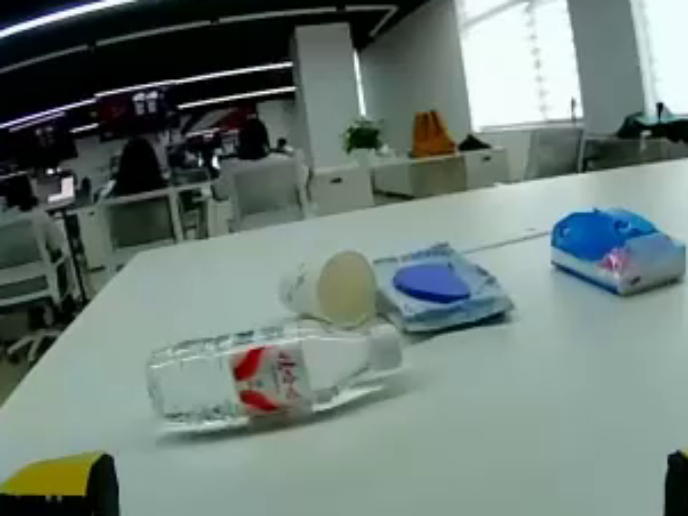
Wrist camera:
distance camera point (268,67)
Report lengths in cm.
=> About 547.7 centimeters.
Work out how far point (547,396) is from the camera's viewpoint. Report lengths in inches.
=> The depth is 11.4 inches.
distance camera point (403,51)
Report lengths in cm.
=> The camera is 554.0 centimeters from point (403,51).
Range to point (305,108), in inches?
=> It's roughly 209.8 inches from the lens.
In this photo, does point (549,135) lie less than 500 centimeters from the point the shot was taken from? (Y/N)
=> Y
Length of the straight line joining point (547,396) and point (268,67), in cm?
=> Around 580.6 centimeters.
